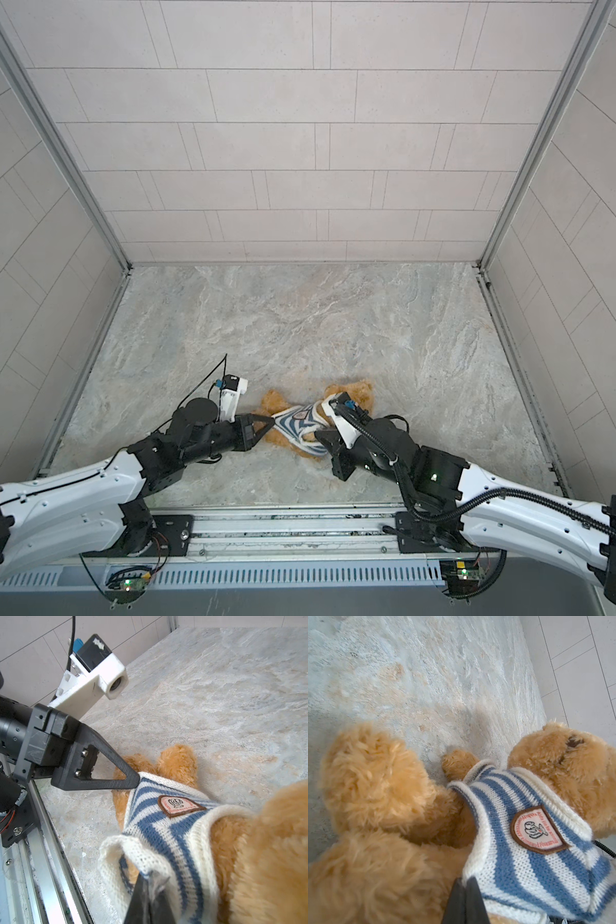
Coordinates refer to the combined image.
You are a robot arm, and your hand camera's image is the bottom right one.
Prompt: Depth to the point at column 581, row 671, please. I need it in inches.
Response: 24 inches.

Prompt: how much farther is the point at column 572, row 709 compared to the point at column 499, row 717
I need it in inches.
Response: 11 inches.

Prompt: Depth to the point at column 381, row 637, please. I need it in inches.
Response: 8 inches.

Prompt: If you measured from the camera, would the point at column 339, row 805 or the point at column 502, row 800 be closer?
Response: The point at column 339, row 805.

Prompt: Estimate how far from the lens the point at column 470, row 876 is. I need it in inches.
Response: 3 inches.

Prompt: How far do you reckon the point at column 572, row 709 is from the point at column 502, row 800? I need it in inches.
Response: 26 inches.

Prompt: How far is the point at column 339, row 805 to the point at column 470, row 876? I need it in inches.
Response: 3 inches.

